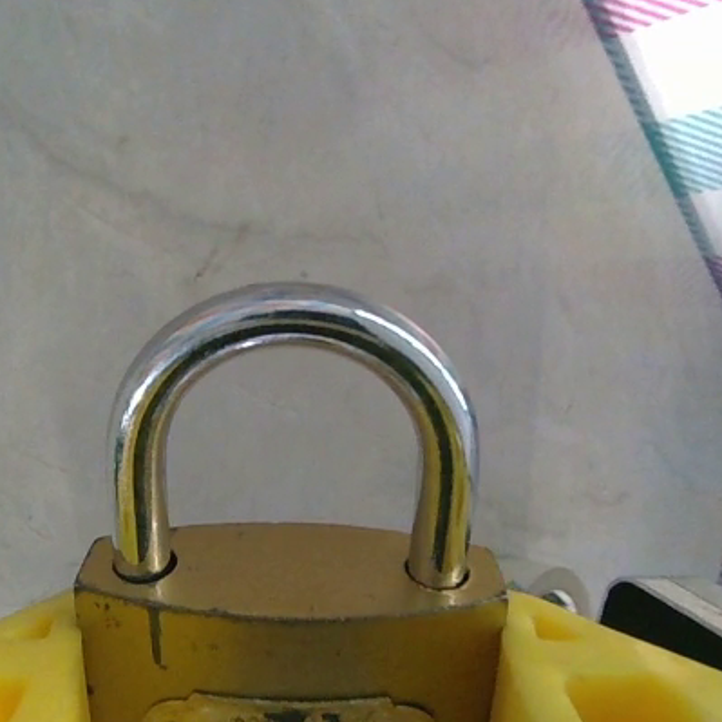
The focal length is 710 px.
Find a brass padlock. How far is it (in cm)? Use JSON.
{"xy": [270, 661], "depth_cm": 7.5}
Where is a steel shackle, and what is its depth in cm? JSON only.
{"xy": [263, 315], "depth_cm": 7.5}
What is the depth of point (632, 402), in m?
0.559
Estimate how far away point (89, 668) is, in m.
0.077
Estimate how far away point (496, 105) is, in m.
0.424
